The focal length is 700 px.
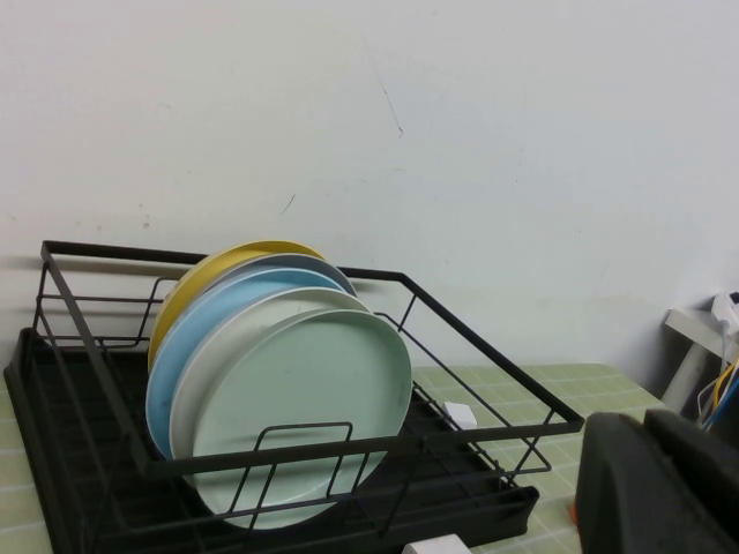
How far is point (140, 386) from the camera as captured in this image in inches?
24.69

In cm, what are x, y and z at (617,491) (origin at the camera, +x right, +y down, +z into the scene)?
(3.1, 2.6, 8.8)

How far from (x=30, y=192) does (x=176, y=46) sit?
168 millimetres

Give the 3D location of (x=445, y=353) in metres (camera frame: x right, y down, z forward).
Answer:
(0.112, 0.095, 0.974)

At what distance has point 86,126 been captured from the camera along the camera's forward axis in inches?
22.44

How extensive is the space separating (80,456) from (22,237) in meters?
0.195

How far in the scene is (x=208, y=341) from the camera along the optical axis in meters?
0.475

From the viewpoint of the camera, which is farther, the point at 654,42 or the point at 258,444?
the point at 654,42

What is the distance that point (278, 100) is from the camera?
2.111 feet

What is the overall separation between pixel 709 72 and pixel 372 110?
21.16 inches

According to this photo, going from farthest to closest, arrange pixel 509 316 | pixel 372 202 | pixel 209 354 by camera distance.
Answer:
pixel 509 316 > pixel 372 202 > pixel 209 354

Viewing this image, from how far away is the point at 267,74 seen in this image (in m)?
0.625

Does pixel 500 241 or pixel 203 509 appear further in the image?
pixel 500 241

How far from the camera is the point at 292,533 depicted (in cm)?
54.5

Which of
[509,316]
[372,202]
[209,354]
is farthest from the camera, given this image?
[509,316]

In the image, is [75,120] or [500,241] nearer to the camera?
[75,120]

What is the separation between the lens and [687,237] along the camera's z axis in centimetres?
113.9

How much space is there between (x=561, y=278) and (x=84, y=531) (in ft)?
2.471

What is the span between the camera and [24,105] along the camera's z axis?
0.541 meters

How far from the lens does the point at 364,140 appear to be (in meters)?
0.715

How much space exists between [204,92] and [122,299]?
0.674 ft

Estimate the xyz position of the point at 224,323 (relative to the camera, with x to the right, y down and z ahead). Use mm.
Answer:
(-96, 26, 477)

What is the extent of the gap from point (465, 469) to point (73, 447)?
15.10 inches
